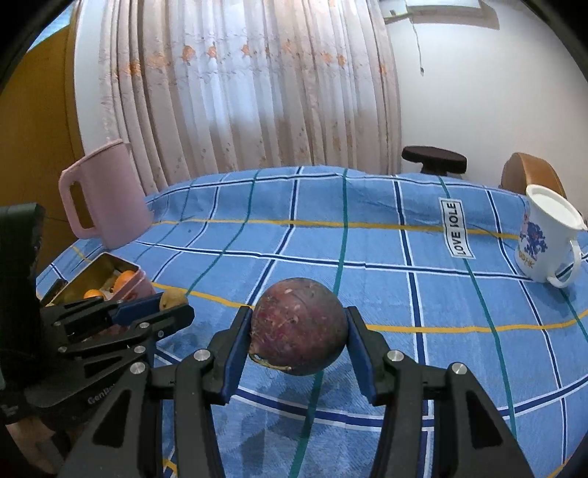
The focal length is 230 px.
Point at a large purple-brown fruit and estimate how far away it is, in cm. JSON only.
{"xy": [298, 321], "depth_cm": 9.1}
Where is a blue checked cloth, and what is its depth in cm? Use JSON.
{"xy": [225, 236], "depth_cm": 32.7}
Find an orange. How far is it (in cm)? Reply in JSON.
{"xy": [125, 276], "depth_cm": 20.5}
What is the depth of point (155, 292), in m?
0.222
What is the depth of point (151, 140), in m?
0.774
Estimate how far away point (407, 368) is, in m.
0.064
